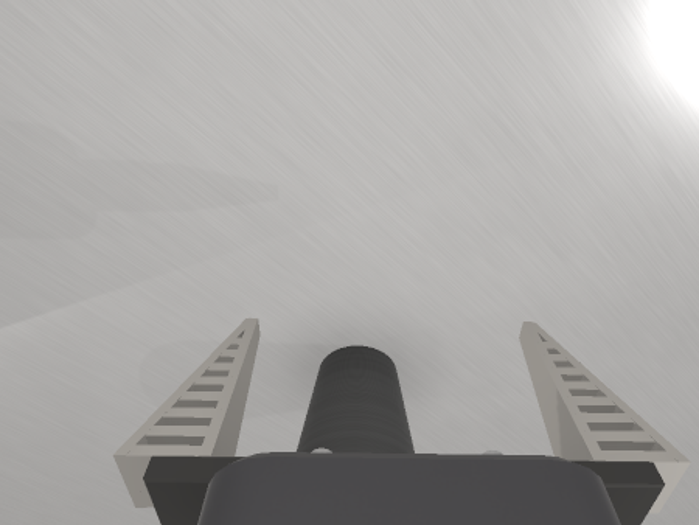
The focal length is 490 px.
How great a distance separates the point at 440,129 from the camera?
8.20 inches

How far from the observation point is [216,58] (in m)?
0.20

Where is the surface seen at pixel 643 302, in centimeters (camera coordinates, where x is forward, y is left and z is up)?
(25.8, -15.7, -2.1)

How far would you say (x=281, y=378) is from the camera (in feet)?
0.99

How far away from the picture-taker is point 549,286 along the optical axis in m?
0.26

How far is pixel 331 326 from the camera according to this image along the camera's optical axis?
0.905 ft

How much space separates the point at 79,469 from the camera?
1.191 feet

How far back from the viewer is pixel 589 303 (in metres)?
0.26

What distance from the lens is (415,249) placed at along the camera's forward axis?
0.24 m

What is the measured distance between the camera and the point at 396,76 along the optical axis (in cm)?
19.6

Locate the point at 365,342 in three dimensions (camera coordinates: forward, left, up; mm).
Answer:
(282, -10, -45)

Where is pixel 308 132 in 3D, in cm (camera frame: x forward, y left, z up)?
(21.1, 1.7, 5.6)
